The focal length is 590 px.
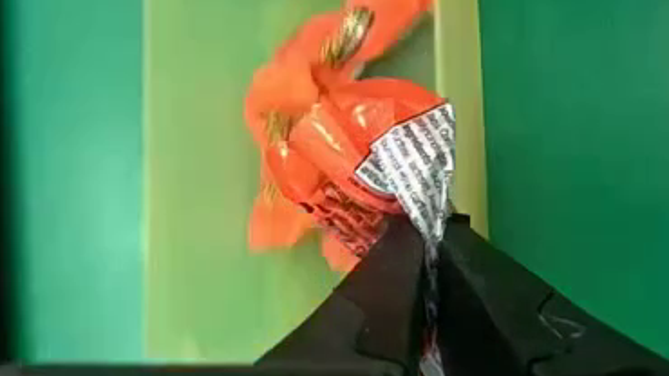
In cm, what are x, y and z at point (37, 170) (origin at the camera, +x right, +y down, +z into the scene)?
(-18.6, -1.2, 38.0)

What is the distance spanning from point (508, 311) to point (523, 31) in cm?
17.8

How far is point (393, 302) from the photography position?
0.07 metres

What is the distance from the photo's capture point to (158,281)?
236 mm

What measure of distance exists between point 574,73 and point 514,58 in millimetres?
24

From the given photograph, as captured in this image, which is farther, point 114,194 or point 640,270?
point 114,194

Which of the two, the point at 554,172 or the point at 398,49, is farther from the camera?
the point at 398,49

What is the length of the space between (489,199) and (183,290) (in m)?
0.13

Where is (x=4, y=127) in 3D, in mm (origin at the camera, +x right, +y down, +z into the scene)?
(-217, -41, 398)

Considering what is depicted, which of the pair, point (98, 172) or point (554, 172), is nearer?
point (554, 172)

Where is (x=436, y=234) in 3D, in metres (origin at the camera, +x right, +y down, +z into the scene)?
(0.017, 0.008, 0.098)

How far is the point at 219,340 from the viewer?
0.26m

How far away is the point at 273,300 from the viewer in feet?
0.92

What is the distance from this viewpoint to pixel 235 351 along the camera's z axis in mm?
257

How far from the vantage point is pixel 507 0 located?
0.733 feet

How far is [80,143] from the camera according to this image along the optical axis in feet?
1.18

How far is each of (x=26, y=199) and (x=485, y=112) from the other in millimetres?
302

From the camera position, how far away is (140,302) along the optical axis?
33.3cm

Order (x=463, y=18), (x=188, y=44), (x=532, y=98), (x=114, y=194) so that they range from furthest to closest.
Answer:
(x=114, y=194) → (x=188, y=44) → (x=532, y=98) → (x=463, y=18)

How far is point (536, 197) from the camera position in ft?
0.72

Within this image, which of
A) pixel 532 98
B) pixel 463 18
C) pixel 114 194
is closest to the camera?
pixel 463 18

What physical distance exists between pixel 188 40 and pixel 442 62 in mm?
125
